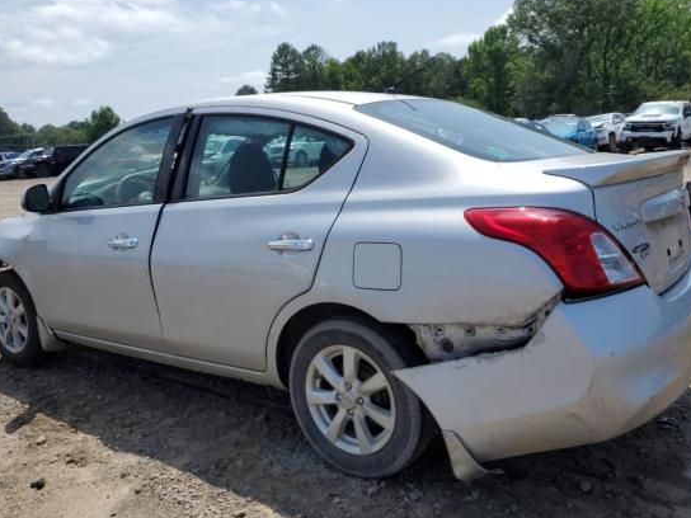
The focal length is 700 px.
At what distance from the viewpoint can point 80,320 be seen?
13.3 feet

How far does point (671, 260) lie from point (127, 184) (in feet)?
9.18

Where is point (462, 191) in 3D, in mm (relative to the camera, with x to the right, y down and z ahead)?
(445, -257, 2644)

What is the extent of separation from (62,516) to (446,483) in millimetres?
1635

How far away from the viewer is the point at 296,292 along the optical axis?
116 inches

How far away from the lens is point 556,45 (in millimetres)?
74752

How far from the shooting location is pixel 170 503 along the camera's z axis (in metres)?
2.96

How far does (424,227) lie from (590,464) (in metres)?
1.32

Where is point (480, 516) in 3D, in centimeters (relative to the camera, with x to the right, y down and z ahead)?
(53, 100, 270)

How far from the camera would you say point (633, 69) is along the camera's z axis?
76.0m

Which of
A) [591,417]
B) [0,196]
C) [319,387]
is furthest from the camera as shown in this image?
[0,196]

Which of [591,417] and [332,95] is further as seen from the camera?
[332,95]

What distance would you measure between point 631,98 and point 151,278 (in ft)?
260

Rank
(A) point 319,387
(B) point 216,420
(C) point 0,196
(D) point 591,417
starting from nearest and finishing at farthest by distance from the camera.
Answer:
(D) point 591,417 < (A) point 319,387 < (B) point 216,420 < (C) point 0,196

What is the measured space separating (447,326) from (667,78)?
86.8 metres

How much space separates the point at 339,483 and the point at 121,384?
1.91 metres

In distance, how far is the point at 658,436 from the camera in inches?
127

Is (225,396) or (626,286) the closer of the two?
(626,286)

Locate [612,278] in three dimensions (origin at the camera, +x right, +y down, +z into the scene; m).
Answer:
(0.93, 0.07, 2.43)

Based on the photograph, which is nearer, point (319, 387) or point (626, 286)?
point (626, 286)

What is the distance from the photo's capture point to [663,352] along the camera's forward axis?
2491mm

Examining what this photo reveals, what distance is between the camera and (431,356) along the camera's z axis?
268cm

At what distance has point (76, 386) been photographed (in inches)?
170
